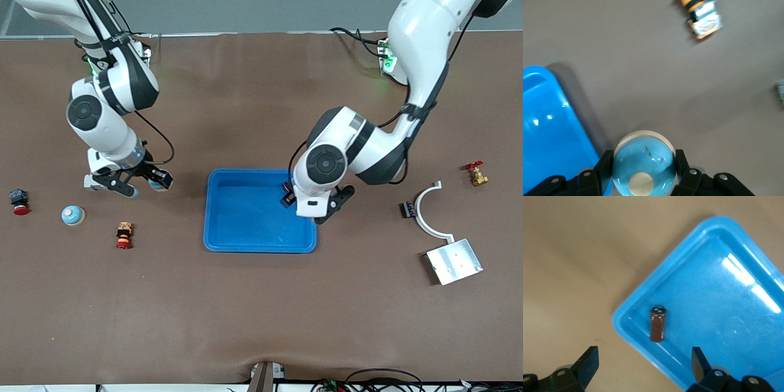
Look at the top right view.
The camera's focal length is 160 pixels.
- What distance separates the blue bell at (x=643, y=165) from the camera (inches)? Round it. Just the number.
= 5
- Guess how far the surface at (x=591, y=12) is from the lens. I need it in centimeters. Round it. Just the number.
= 26
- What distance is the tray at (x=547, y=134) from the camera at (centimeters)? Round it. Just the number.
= 30
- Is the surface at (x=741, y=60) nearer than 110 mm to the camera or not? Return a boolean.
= false
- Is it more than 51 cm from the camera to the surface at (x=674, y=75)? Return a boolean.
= false
